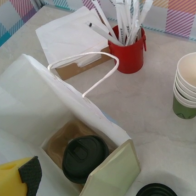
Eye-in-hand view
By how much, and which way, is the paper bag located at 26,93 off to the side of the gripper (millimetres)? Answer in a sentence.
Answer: The sideways correction needed to align the end effector with the paper bag located at 26,93 is 162 millimeters to the left.
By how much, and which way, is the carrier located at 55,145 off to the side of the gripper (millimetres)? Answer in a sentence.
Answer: The sideways correction needed to align the end effector with the carrier located at 55,145 is 161 millimeters to the left.
